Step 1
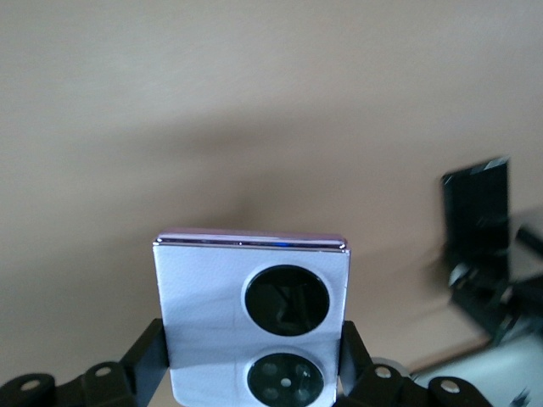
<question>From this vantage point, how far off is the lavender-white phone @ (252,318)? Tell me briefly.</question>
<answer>Depth: 12.8 cm.</answer>
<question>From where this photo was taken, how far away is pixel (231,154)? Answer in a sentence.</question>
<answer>It's roughly 29.1 cm from the lens.</answer>
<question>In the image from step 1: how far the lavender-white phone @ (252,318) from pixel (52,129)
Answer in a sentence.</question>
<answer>The distance is about 23.6 cm.</answer>
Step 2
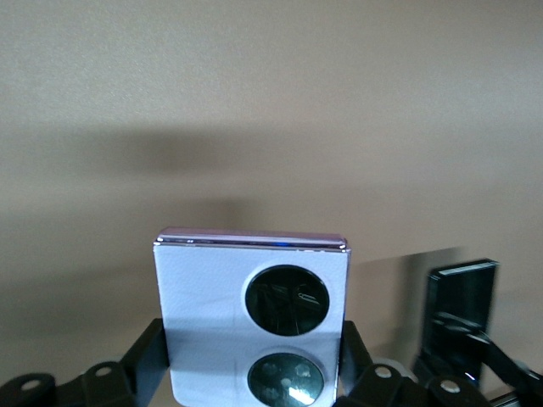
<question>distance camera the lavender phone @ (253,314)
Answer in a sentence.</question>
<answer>Its depth is about 12.5 cm.</answer>
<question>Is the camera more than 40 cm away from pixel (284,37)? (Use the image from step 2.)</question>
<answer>Nope</answer>
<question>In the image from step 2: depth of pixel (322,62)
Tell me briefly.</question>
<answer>Around 24.4 cm.</answer>
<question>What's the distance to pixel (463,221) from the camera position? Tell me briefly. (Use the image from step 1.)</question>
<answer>Somewhere near 35.2 cm.</answer>
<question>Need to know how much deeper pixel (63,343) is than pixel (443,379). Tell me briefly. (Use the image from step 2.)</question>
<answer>Around 14.0 cm deeper.</answer>
